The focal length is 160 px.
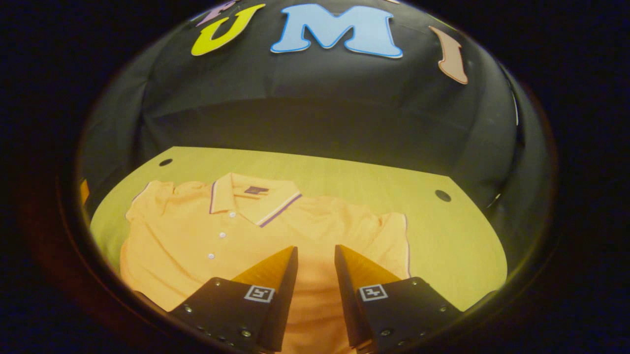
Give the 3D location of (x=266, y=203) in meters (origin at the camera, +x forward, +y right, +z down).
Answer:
(0.249, -0.081, 0.041)

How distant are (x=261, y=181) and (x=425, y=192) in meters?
0.389

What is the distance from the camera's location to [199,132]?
440 millimetres

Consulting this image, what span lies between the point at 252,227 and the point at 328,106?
357 millimetres

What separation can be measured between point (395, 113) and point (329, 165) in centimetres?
25.2

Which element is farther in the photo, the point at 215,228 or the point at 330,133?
the point at 330,133

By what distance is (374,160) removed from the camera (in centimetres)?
44.8

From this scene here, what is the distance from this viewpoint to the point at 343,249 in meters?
0.138

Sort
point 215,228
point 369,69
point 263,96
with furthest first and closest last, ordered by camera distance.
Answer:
point 263,96, point 369,69, point 215,228

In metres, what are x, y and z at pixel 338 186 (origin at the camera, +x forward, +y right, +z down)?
(0.332, 0.048, 0.013)

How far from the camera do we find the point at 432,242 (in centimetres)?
19.8

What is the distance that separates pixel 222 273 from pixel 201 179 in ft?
0.872

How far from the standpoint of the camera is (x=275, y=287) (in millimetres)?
75

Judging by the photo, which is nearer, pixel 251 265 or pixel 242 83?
pixel 251 265

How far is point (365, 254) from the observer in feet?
0.614

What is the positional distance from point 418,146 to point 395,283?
465 mm

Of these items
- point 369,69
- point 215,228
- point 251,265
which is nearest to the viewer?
point 251,265

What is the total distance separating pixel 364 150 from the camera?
0.431 meters

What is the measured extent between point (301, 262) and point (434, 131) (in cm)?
51.0

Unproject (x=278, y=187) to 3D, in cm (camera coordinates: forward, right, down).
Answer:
(29.2, -7.1, 1.3)

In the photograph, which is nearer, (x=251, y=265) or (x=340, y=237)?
(x=251, y=265)

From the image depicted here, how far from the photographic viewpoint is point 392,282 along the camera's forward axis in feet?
0.221

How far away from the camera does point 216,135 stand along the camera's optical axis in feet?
1.451
